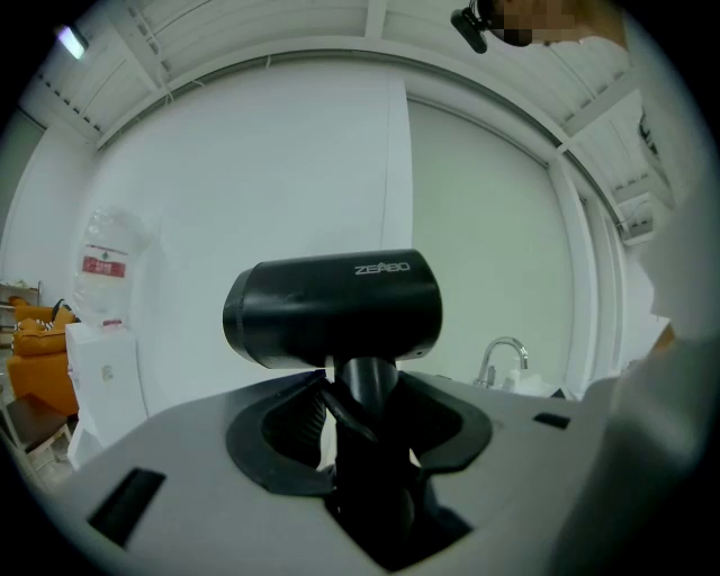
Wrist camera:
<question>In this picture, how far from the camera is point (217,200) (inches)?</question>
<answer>18.6in.</answer>
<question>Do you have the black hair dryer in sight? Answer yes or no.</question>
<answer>Yes.</answer>
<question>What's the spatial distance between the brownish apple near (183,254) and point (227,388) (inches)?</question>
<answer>Brownish apple not found.</answer>
